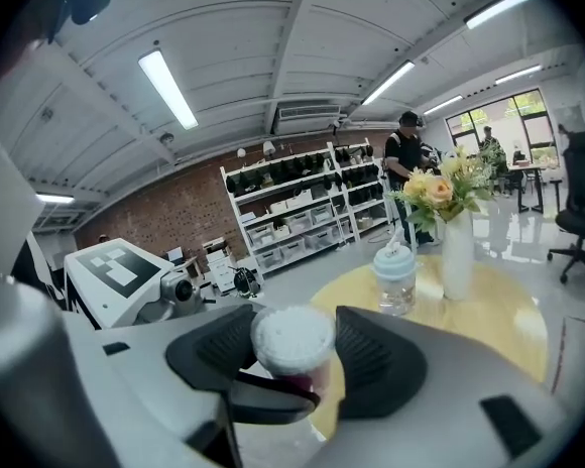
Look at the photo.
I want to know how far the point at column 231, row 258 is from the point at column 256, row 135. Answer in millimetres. 2546mm
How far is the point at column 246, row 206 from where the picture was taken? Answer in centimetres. 265.8cm
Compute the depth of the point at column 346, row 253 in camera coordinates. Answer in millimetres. 2461mm
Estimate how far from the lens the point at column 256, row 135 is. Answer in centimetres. 284.2cm
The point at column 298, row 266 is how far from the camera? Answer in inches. 101.9in
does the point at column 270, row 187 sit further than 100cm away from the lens yes
